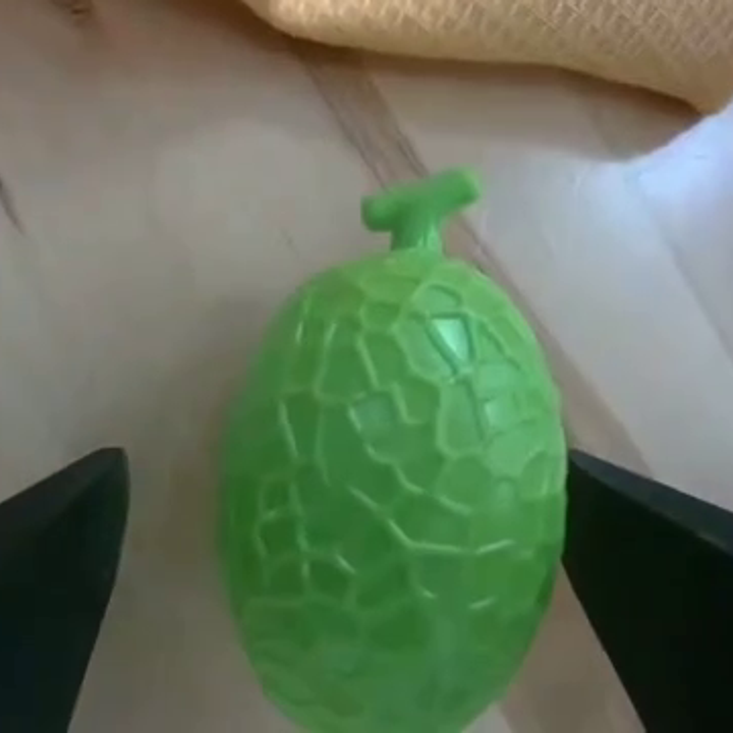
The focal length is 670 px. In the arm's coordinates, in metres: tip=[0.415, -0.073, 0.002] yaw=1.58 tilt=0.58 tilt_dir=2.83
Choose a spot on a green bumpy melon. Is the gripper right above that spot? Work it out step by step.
Green bumpy melon: pixel (396, 479)
Going straight down, the gripper lands at: (355, 477)
Offset right in the picture ≈ -0.004 m
Offset up in the picture ≈ -0.001 m
Picture right, in the arm's axes = (cos(yaw), sin(yaw)) = (cos(1.58), sin(1.58)) = (-0.009, 1.000)
Picture up, in the arm's axes = (-sin(yaw), cos(yaw)) = (-1.000, -0.009)
Move = offset right · picture right + offset up · picture up = -0.004 · (-0.009, 1.000) + (-0.001) · (-1.000, -0.009) = (0.001, -0.004) m
New position = tip + move = (0.415, -0.073) + (0.001, -0.004) = (0.416, -0.077) m
Length of the move = √(0.001² + (-0.004)²) = 0.004 m
Lined up (within 0.02 m)? 0.004 < 0.02, so yes
